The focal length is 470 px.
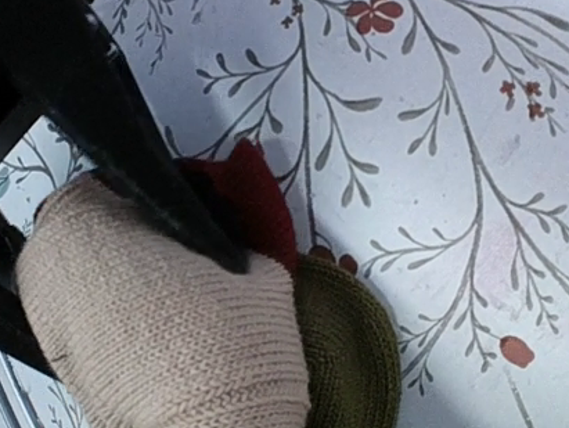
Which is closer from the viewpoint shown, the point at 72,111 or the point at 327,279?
the point at 72,111

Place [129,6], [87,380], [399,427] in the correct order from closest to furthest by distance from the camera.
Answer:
[87,380] < [399,427] < [129,6]

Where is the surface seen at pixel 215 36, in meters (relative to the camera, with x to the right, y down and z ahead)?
(-0.022, -0.058, 0.146)

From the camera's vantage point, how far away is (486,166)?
0.333 feet

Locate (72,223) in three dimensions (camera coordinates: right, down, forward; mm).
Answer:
(-41, 2, 85)

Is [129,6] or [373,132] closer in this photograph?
[373,132]

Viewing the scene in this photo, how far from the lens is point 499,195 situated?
99 millimetres

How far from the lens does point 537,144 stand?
0.10m

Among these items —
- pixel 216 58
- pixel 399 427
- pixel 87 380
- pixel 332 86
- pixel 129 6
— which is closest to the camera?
pixel 87 380

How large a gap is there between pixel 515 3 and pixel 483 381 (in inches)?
3.56

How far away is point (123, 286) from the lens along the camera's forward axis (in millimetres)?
80

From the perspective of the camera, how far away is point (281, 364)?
3.17 inches

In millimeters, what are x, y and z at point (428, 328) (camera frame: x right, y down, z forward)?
(33, 25, 101)

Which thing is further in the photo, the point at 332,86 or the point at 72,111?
the point at 332,86

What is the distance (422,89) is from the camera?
0.11 meters

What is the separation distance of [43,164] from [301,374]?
0.15m

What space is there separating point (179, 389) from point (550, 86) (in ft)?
0.33

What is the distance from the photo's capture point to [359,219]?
0.372ft

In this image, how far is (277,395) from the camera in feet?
0.25

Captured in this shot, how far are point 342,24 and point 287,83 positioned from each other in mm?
23

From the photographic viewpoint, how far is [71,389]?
8.4 centimetres
